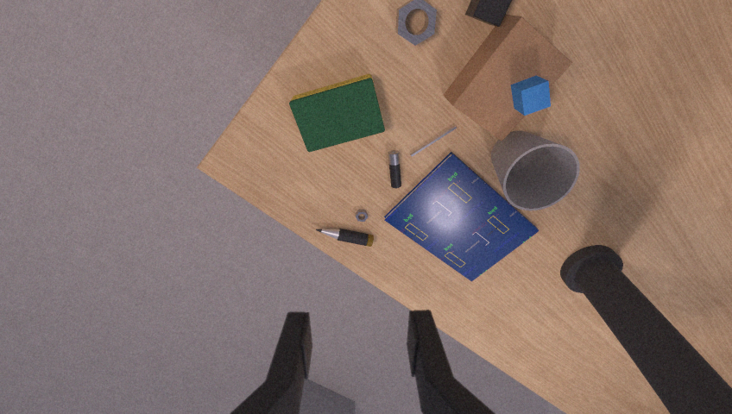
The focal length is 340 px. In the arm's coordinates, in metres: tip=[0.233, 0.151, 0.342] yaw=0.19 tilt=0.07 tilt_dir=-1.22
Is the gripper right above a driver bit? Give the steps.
Driver bit: pixel (433, 141)
Spot straight below the gripper: (354, 114)
Offset right in the picture ~ 0.101 m
Offset up in the picture ~ -0.042 m
Picture right, in the arm's axes = (cos(yaw), sin(yaw)) = (cos(0.19), sin(0.19)) = (0.982, 0.189)
Picture up, in the arm's axes = (-sin(yaw), cos(yaw)) = (-0.189, 0.982)
Move = offset right * picture right + offset up * picture up = 0.101 * (0.982, 0.189) + (-0.042) * (-0.189, 0.982) = (0.107, -0.022) m
Goal = tip + move = (0.233, 0.151) + (0.107, -0.022) = (0.340, 0.129) m
Distance to move = sqrt(0.107**2 + (-0.022)**2) = 0.109 m
Lined up (within 0.02 m)? 0.109 >= 0.02, so no
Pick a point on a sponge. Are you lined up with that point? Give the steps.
Sponge: pixel (337, 113)
Spot straight below the gripper: (354, 114)
Offset right in the picture ~ -0.019 m
Offset up in the picture ~ 0.002 m
Picture right, in the arm's axes = (cos(yaw), sin(yaw)) = (cos(0.19), sin(0.19)) = (0.982, 0.189)
Picture up, in the arm's axes = (-sin(yaw), cos(yaw)) = (-0.189, 0.982)
Move = offset right * picture right + offset up * picture up = -0.019 * (0.982, 0.189) + 0.002 * (-0.189, 0.982) = (-0.019, -0.002) m
Goal = tip + move = (0.233, 0.151) + (-0.019, -0.002) = (0.214, 0.149) m
Distance to move = sqrt((-0.019)**2 + (-0.002)**2) = 0.019 m
Lined up (within 0.02 m)? 0.019 < 0.02, so yes
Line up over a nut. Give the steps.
Nut: pixel (427, 24)
Spot straight below the gripper: (354, 114)
Offset right in the picture ~ 0.077 m
Offset up in the picture ~ 0.091 m
Picture right, in the arm's axes = (cos(yaw), sin(yaw)) = (cos(0.19), sin(0.19)) = (0.982, 0.189)
Picture up, in the arm's axes = (-sin(yaw), cos(yaw)) = (-0.189, 0.982)
Move = offset right * picture right + offset up * picture up = 0.077 * (0.982, 0.189) + 0.091 * (-0.189, 0.982) = (0.058, 0.104) m
Goal = tip + move = (0.233, 0.151) + (0.058, 0.104) = (0.291, 0.255) m
Distance to move = sqrt(0.058**2 + 0.104**2) = 0.119 m
Already lined up (within 0.02 m)? 0.119 >= 0.02, so no
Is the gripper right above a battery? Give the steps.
Battery: pixel (394, 168)
Spot straight below the gripper: (354, 114)
Offset right in the picture ~ 0.052 m
Offset up in the picture ~ -0.076 m
Picture right, in the arm's axes = (cos(yaw), sin(yaw)) = (cos(0.19), sin(0.19)) = (0.982, 0.189)
Picture up, in the arm's axes = (-sin(yaw), cos(yaw)) = (-0.189, 0.982)
Move = offset right * picture right + offset up * picture up = 0.052 * (0.982, 0.189) + (-0.076) * (-0.189, 0.982) = (0.065, -0.065) m
Goal = tip + move = (0.233, 0.151) + (0.065, -0.065) = (0.298, 0.086) m
Distance to move = sqrt(0.065**2 + (-0.065)**2) = 0.092 m
Lined up (within 0.02 m)? 0.092 >= 0.02, so no
